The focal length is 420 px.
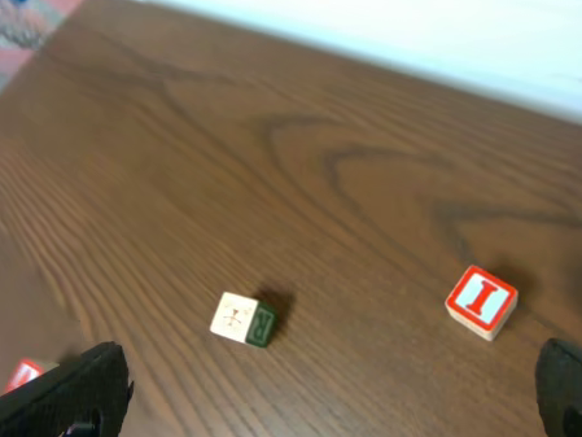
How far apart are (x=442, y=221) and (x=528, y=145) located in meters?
0.083

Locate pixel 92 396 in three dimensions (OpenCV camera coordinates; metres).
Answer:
(-0.039, 0.035, 0.086)

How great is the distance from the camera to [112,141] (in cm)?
51.4

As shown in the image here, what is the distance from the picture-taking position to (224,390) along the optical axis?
12.36 inches

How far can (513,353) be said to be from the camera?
0.789 feet

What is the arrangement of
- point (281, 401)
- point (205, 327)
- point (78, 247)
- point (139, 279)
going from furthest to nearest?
point (78, 247) → point (139, 279) → point (205, 327) → point (281, 401)

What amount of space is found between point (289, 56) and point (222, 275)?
241mm

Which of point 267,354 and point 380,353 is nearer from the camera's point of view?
point 380,353

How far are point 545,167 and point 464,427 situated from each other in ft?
0.589

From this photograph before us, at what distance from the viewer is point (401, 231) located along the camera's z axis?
306 mm

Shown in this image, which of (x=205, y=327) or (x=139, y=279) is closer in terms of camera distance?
(x=205, y=327)

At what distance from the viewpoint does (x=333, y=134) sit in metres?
0.373

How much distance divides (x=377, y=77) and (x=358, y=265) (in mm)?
181

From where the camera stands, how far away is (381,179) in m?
0.331

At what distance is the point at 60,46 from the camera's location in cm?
68.7

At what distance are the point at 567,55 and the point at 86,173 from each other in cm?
49.0

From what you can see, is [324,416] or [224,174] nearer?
[324,416]

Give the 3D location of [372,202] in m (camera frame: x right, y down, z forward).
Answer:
(0.065, -0.012, 0.326)

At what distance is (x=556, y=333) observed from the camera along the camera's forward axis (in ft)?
0.771

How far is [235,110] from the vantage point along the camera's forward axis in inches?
17.44

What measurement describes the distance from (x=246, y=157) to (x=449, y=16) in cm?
21.2

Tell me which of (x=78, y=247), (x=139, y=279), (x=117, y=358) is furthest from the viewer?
(x=78, y=247)

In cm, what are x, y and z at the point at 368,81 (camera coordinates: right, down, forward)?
(7.2, -12.6, 38.3)
